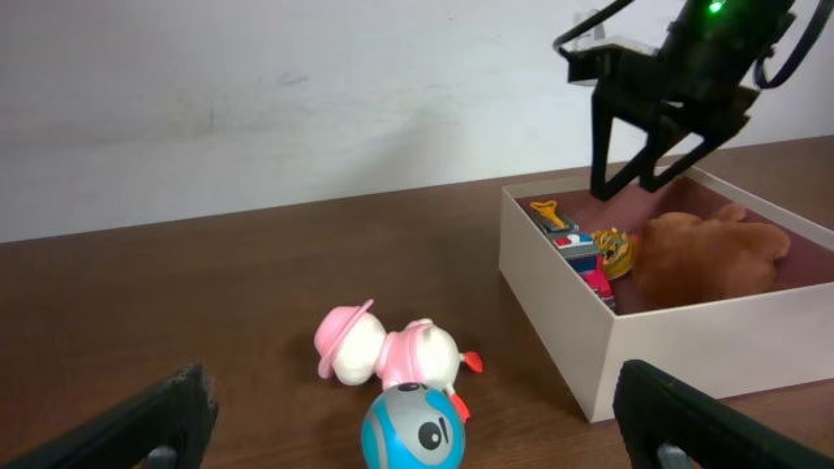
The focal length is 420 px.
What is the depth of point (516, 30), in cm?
56.5
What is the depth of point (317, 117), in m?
0.570
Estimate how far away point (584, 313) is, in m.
0.264
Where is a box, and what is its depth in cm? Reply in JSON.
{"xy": [748, 344], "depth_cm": 25.7}
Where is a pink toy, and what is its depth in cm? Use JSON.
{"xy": [412, 356], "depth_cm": 28.4}
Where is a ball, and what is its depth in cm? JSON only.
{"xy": [412, 424], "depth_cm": 22.0}
